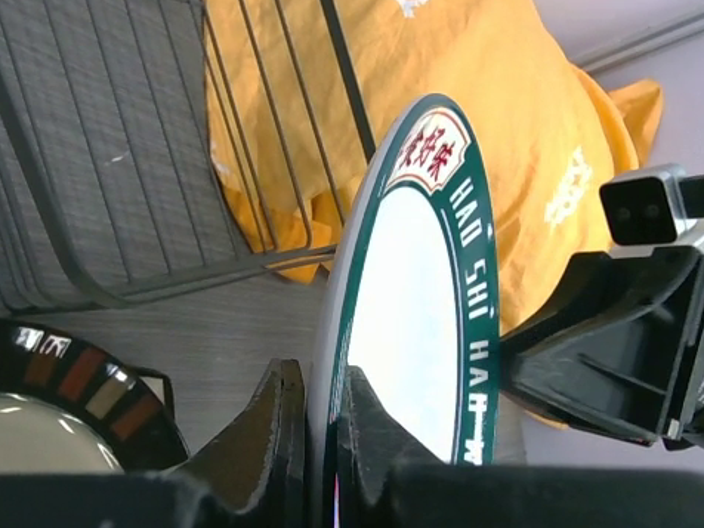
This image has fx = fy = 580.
<question>Is the part of the dish rack seen at 67,51 lost if only the left half of the frame is kept?
(1) no
(2) yes</question>
<answer>1</answer>
<question>Suppose the dish rack seen at 67,51 gets bumped rightward in the photo. Does that move it toward the centre?
(1) no
(2) yes</question>
<answer>2</answer>
